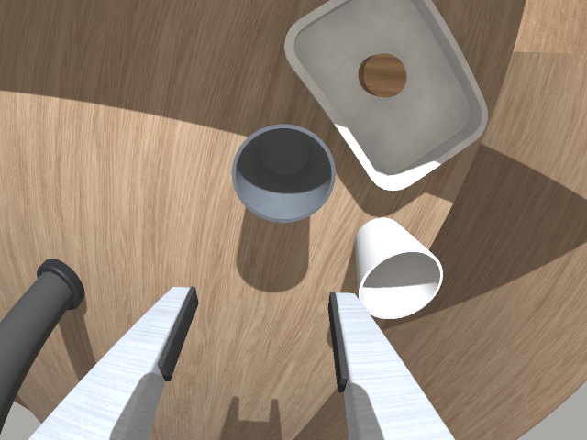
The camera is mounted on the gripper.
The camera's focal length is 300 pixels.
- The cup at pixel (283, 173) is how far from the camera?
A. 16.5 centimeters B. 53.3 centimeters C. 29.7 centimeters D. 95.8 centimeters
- C
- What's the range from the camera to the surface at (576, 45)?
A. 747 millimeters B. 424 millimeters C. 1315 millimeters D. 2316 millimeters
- A
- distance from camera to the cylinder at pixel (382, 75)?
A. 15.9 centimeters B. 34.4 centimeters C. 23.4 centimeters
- C
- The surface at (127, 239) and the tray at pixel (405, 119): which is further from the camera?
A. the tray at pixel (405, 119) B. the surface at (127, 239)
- B
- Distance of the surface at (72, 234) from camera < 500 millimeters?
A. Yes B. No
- A
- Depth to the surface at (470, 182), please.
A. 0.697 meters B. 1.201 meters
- A
